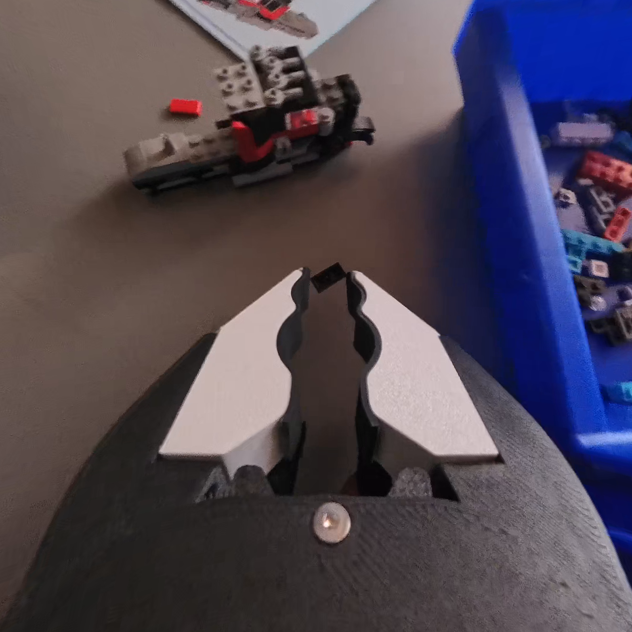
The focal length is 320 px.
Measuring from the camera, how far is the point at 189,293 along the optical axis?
16.7 centimetres

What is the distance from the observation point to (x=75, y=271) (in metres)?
0.17

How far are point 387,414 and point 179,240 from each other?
147 mm

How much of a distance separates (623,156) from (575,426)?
7.23 inches

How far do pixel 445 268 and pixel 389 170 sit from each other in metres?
0.07

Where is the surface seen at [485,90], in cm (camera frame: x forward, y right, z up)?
(14.0, 7.9, 10.5)

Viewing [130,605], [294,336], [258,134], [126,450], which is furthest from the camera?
[258,134]

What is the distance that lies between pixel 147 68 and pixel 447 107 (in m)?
0.18

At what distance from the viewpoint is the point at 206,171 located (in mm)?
171

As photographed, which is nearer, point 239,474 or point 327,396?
point 239,474

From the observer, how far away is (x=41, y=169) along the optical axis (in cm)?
17.7

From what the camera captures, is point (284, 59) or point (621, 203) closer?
point (284, 59)

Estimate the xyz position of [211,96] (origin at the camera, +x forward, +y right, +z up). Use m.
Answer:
(0.188, -0.062, 0.131)

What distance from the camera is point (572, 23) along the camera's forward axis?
0.15 m

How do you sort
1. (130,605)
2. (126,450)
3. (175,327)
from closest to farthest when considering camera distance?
1. (130,605)
2. (126,450)
3. (175,327)

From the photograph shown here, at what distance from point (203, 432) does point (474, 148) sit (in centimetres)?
17.2

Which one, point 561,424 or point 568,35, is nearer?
point 561,424

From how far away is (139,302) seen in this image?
16.6 centimetres

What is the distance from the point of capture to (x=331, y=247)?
6.80 inches

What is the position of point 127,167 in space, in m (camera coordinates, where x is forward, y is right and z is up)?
(0.162, -0.094, 0.075)

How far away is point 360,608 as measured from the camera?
4.4 cm

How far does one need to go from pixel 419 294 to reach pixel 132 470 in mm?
145

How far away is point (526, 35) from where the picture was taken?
15.4cm
